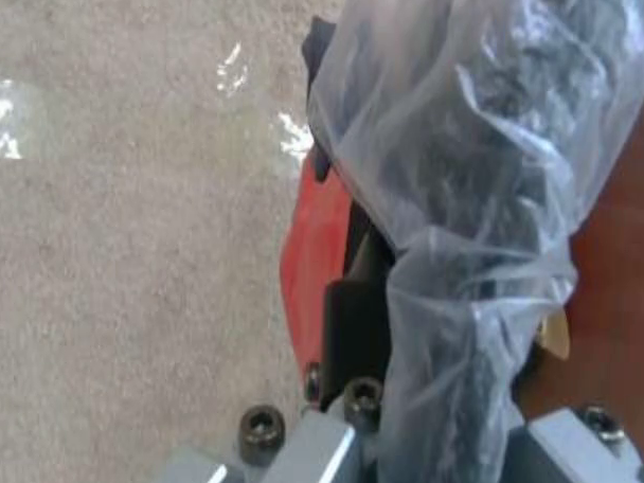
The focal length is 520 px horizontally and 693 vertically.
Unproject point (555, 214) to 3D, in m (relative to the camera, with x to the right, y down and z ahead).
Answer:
(0.035, -0.003, 0.076)

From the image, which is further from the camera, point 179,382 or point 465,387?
point 179,382

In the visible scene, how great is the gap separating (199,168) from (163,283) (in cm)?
7.4

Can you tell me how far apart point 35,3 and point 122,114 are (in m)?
0.08

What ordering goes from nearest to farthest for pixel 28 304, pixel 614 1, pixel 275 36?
pixel 614 1, pixel 28 304, pixel 275 36

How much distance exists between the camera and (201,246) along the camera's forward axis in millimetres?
415

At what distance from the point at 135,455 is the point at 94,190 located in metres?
0.15

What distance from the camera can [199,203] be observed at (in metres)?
0.42

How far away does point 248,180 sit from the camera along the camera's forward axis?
1.419 ft

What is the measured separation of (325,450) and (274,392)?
0.35 m

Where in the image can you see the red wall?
[308,260]

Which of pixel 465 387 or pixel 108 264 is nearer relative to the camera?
pixel 465 387

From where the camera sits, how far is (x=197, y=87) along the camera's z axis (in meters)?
0.42

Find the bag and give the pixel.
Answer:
[483, 154]

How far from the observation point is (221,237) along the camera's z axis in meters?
0.42

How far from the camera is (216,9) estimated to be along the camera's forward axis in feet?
1.42

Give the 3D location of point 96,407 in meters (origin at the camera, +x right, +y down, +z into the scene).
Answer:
(-0.163, 0.091, 0.380)

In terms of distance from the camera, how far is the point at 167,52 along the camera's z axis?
0.42 m

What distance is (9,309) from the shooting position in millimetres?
367
